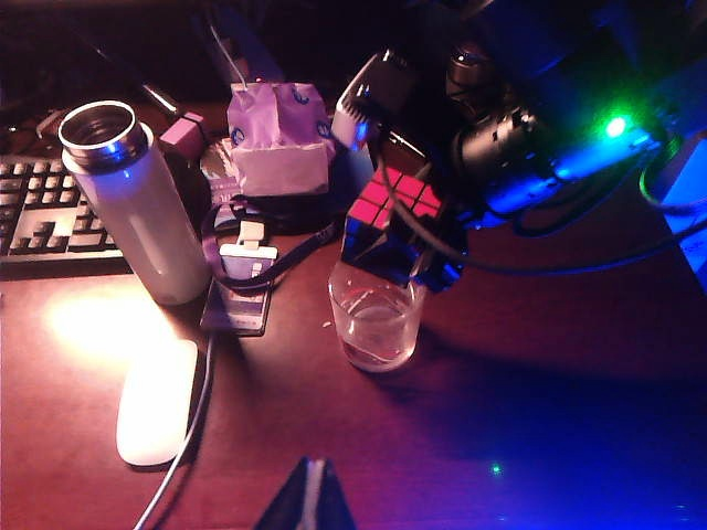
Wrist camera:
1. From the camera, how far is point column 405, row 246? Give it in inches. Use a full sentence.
Point column 405, row 246 sits 12.5 inches from the camera.
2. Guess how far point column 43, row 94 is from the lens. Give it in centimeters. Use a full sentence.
Point column 43, row 94 appears at a camera distance of 67.5 centimeters.
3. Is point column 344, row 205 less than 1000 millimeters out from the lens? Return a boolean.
True
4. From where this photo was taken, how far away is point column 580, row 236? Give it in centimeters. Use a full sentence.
Measured from the camera, point column 580, row 236 is 55.1 centimeters away.
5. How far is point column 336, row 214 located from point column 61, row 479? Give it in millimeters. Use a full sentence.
As the crow flies, point column 336, row 214 to point column 61, row 479 is 357 millimeters.
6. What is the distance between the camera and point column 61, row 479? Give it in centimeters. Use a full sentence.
Point column 61, row 479 is at a depth of 40.9 centimeters.
